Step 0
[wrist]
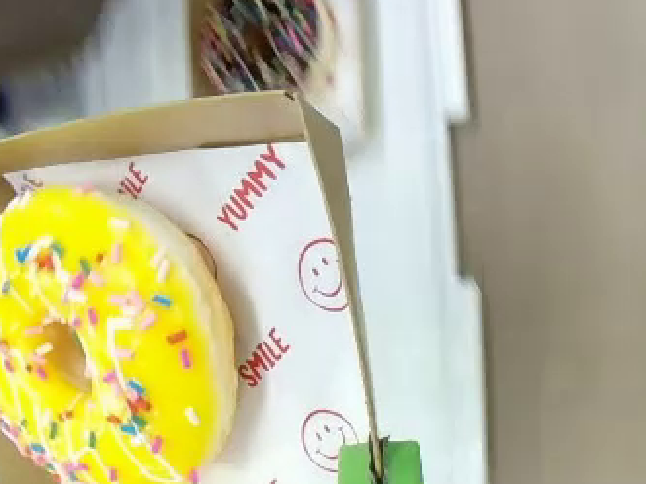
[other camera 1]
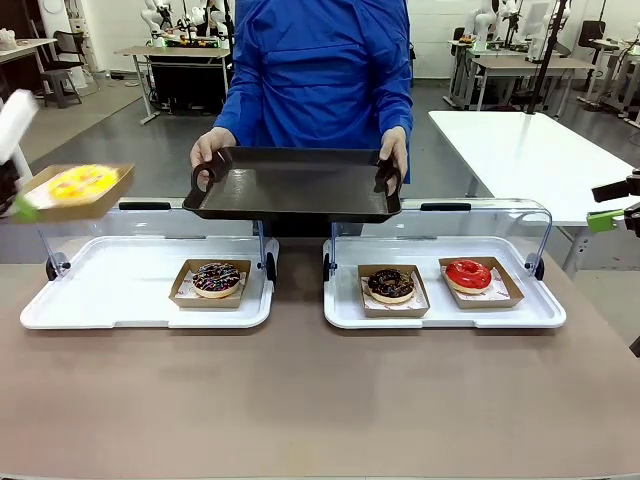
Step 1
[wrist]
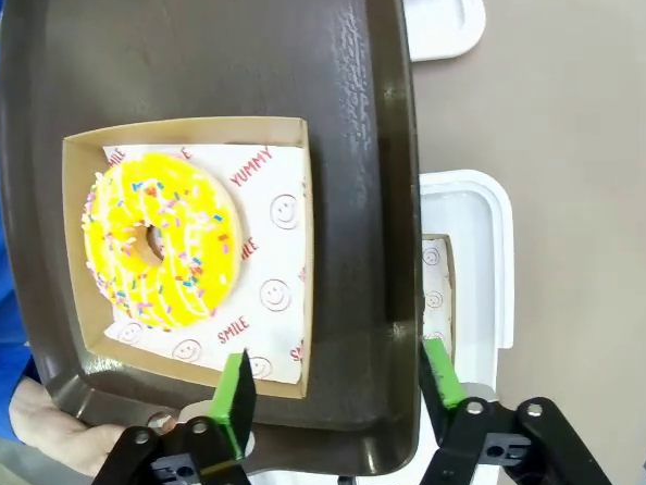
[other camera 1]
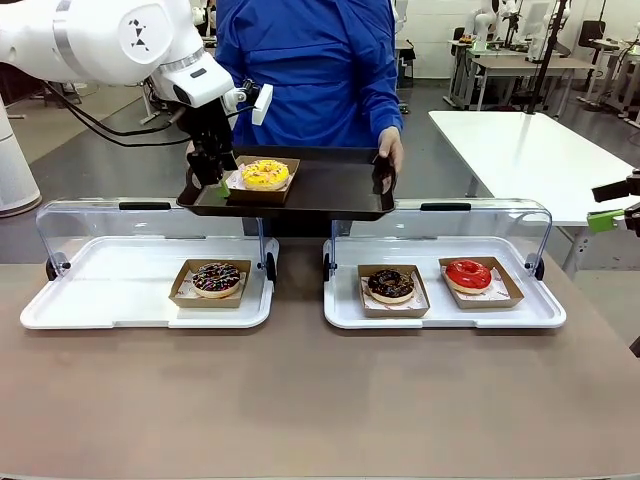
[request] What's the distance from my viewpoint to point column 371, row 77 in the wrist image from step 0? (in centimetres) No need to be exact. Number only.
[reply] 45
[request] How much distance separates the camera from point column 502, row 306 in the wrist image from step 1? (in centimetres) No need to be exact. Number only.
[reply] 35
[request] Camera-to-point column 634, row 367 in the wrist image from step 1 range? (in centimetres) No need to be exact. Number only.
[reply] 35
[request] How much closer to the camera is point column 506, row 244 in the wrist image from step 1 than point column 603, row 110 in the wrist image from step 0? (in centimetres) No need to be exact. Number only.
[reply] 5
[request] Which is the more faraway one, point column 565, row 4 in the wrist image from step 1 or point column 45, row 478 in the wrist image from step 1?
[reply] point column 45, row 478 in the wrist image from step 1
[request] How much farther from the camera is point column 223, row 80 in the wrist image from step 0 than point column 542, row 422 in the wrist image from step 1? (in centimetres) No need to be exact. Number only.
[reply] 37
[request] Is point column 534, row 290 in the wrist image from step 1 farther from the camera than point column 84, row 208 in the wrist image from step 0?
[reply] yes
